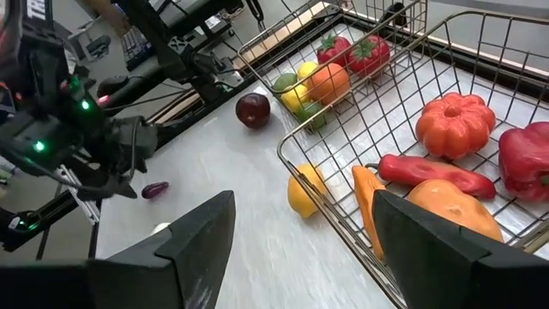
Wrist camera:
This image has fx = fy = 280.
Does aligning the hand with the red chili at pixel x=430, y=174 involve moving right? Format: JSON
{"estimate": true}
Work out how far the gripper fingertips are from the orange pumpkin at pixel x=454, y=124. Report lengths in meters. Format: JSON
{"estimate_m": 0.28}
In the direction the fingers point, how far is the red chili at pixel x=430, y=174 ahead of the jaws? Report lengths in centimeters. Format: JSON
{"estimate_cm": 20}
